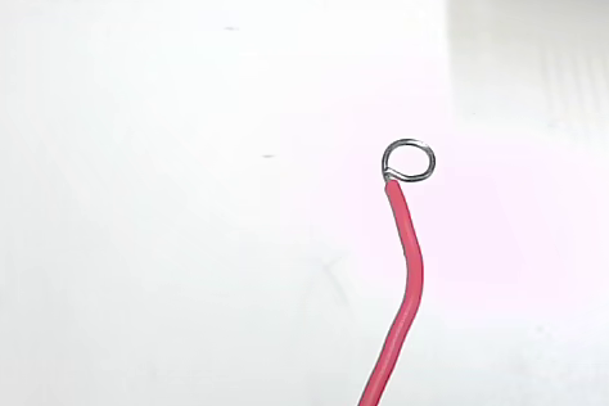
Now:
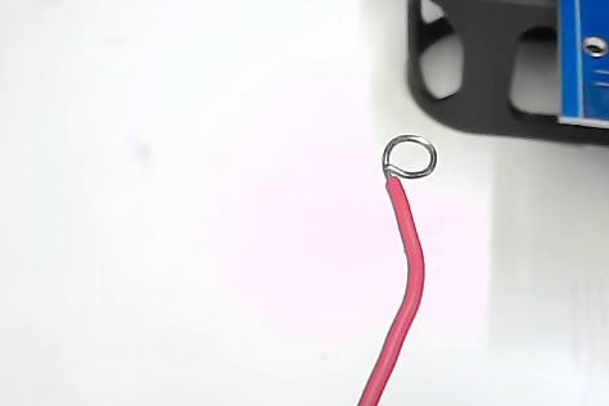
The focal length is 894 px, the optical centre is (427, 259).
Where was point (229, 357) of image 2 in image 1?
[163, 170]
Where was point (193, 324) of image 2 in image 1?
[124, 142]
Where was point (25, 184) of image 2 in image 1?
out of view
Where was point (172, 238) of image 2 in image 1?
[101, 61]
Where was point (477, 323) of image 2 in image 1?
[435, 112]
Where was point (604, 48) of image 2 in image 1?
out of view
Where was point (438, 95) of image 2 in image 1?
out of view
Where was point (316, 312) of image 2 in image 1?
[257, 115]
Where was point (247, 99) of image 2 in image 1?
out of view
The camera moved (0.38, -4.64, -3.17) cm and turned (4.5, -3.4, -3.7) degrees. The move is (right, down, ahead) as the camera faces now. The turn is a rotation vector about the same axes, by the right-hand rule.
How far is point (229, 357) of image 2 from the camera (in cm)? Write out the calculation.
In image 1: (163, 170)
Lens distortion: too large to triangulate
Estimated depth ~ 30.7 cm
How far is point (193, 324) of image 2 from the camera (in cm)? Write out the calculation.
In image 1: (124, 142)
Lens distortion: too large to triangulate
Estimated depth ~ 31.4 cm
